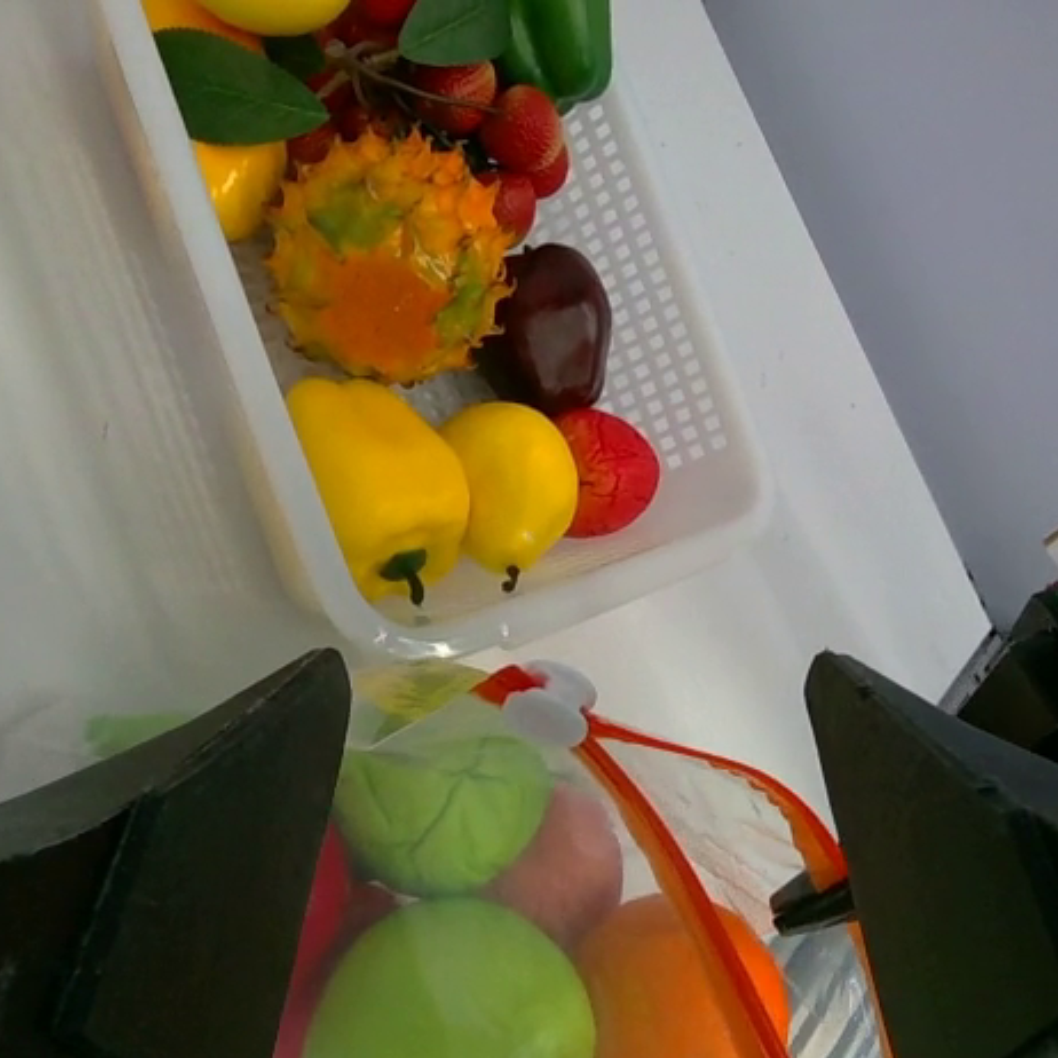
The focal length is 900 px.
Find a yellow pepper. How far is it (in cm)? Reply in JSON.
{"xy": [390, 479], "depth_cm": 34.1}
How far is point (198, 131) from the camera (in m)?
0.344
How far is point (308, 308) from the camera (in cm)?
34.8
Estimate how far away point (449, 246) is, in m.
0.344
